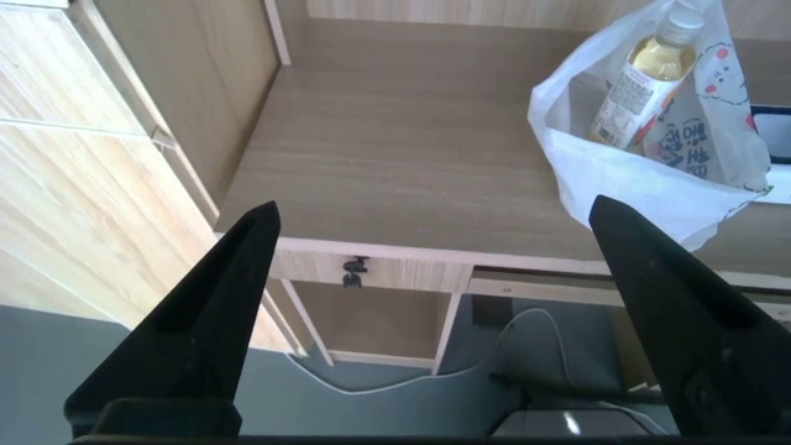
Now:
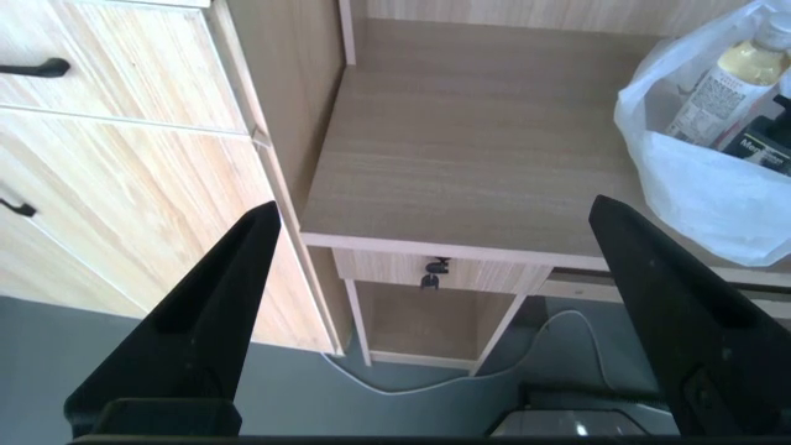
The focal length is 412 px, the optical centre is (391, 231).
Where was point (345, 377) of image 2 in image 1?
[308, 377]
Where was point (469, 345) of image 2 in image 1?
[428, 344]
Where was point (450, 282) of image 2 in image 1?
[378, 281]
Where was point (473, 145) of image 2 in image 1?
[398, 143]
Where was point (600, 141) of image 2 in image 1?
[526, 138]
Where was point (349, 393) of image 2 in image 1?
[310, 393]
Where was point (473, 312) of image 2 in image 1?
[432, 312]
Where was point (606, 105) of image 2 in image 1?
hidden
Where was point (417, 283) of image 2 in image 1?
[341, 282]
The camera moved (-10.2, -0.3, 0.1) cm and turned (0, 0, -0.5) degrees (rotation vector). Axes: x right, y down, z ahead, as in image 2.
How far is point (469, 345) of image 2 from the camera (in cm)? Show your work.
Same point in image 1: (428, 344)
Lens distortion: small
Without the rotation = (428, 344) rotated by (0, 0, 0.5) degrees = (427, 344)
Disparity in x = 427 − 469 = -42 px
Pixels from centre = 427 − 391 = 36 px
Depth = (focal length × move right − pixels from centre × move ahead) / disparity = (412 × (-10.2) − 36 × 0.1) / (-42) = (-4202.4 − 3.6) / (-42) = -4206 / (-42) = 100.1 cm
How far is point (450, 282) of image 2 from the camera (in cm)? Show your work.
Same point in image 1: (378, 281)
Lens distortion: small
Without the rotation = (378, 281) rotated by (0, 0, 0.5) degrees = (378, 281)
Disparity in x = 378 − 450 = -72 px
Pixels from centre = 378 − 391 = -13 px
Depth = (focal length × move right − pixels from centre × move ahead) / disparity = (412 × (-10.2) − (-13) × 0.1) / (-72) = (-4202.4 − (-1.3)) / (-72) = -4201.1 / (-72) = 58.3 cm
